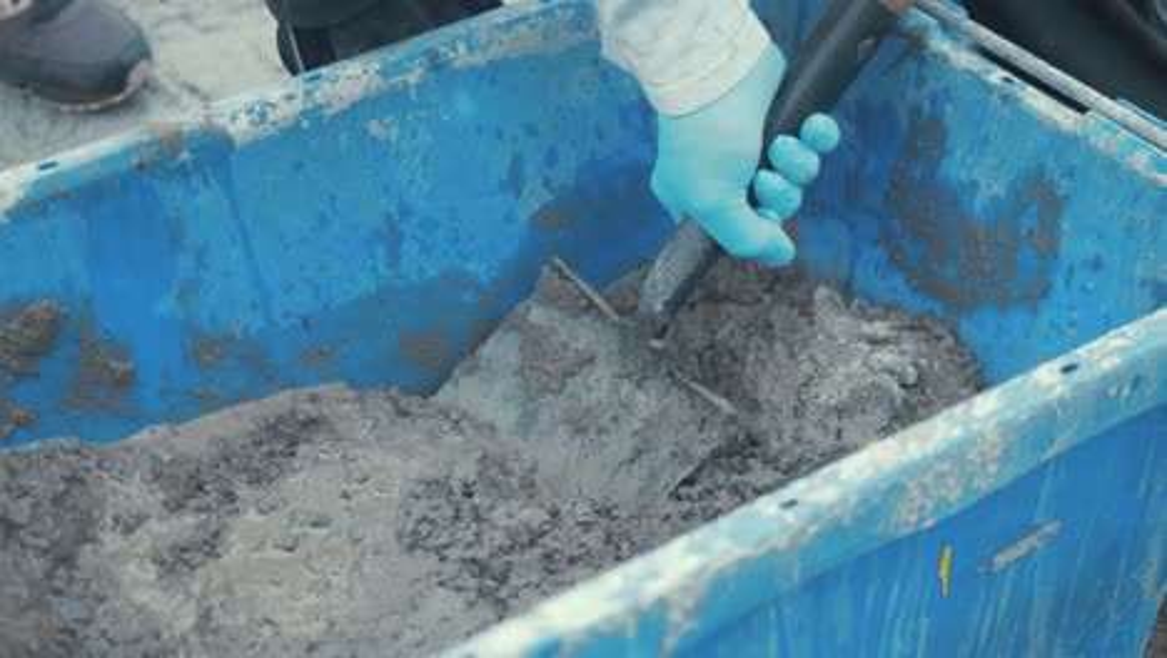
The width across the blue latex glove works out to 0.11 metres.
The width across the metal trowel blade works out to 0.18 metres.
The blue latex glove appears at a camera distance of 1.43 metres.
